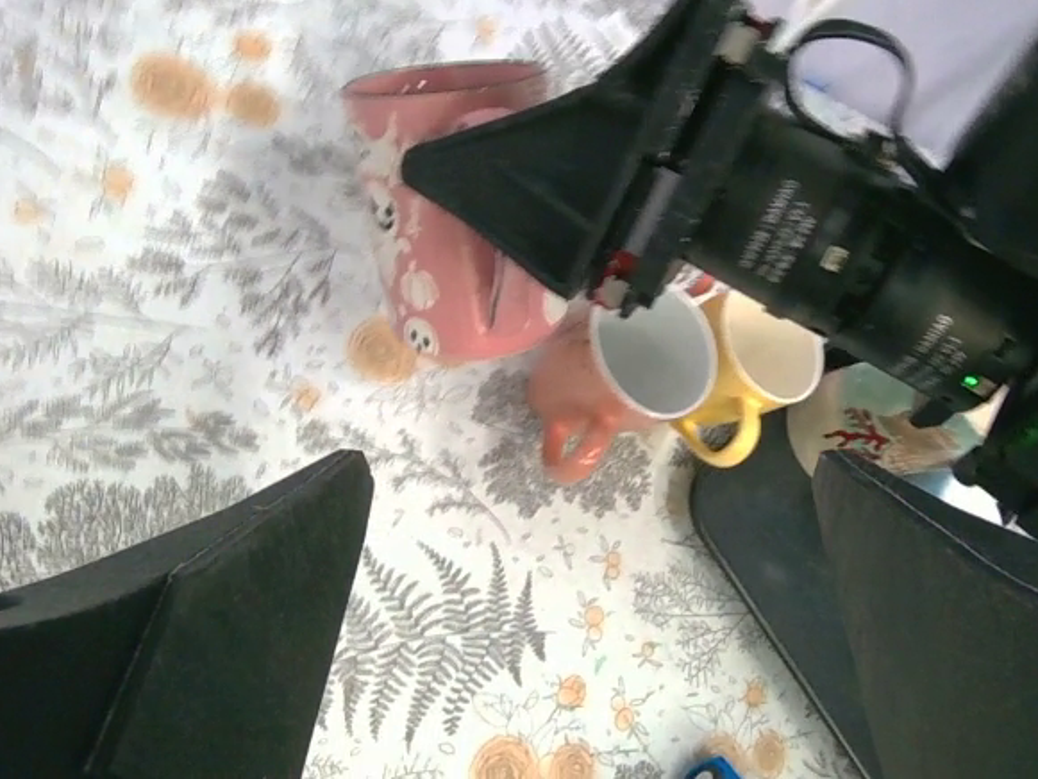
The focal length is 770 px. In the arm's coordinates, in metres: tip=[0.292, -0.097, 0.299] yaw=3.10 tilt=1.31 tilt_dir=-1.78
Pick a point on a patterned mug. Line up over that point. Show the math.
Patterned mug: pixel (474, 313)
Going straight down, the gripper lands at: (288, 584)
Offset right in the image ≈ 0.034 m
Offset up in the image ≈ 0.101 m
Image right, in the arm's axes = (cos(yaw), sin(yaw)) = (cos(3.10), sin(3.10)) = (-0.999, 0.042)
Image up, in the arm's axes = (-sin(yaw), cos(yaw)) = (-0.042, -0.999)
Move = offset right * image right + offset up * image up = 0.034 * (-0.999, 0.042) + 0.101 * (-0.042, -0.999) = (-0.038, -0.099) m
New position = tip + move = (0.292, -0.097) + (-0.038, -0.099) = (0.254, -0.196) m
Distance to move = sqrt((-0.038)^2 + (-0.099)^2) = 0.106 m
Lined up before the move (within 0.02 m)? 0.106 >= 0.02, so no
